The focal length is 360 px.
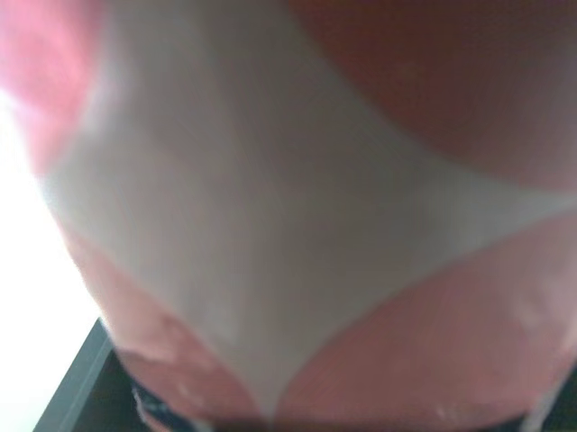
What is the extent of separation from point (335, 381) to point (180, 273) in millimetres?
36

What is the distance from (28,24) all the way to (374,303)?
6.5 centimetres

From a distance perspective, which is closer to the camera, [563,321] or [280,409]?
[563,321]

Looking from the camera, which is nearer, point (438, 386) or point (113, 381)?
point (438, 386)

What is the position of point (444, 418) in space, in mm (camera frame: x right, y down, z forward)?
(31, 41, 71)

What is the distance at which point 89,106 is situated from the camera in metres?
0.05

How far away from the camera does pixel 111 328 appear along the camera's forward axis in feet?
0.25

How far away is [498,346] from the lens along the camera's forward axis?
0.06 metres

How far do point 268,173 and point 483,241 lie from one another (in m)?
0.04

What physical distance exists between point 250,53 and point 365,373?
0.06m

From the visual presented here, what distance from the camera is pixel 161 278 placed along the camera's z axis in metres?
0.06

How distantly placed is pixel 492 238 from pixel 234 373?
2.11 inches

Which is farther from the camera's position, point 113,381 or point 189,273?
point 113,381

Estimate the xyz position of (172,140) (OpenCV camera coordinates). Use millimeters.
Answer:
(-18, -12, 54)

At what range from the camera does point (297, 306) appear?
64 mm

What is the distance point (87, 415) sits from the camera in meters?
0.08

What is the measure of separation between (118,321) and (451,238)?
2.60 inches

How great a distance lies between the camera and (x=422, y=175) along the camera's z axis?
52mm

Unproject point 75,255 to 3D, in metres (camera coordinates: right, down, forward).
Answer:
(-0.040, 0.007, 0.066)

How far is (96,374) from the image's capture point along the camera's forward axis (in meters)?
0.08

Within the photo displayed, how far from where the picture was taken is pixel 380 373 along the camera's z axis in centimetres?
6.5
